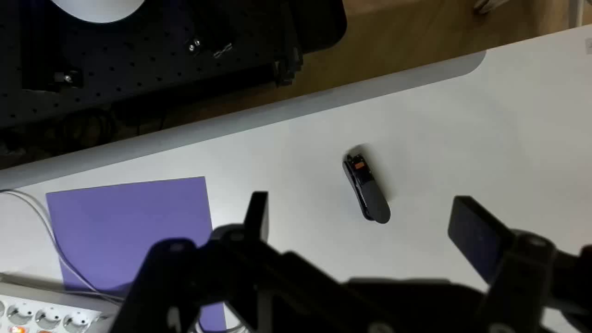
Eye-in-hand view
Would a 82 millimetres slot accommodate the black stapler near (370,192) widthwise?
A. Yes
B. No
A.
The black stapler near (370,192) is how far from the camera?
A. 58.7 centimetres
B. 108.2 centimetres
A.
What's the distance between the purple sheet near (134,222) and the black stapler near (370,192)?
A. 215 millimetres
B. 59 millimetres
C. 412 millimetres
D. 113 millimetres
C.
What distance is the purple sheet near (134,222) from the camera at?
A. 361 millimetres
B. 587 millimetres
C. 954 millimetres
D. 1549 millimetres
B.
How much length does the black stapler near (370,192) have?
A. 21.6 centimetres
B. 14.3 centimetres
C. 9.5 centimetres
B.
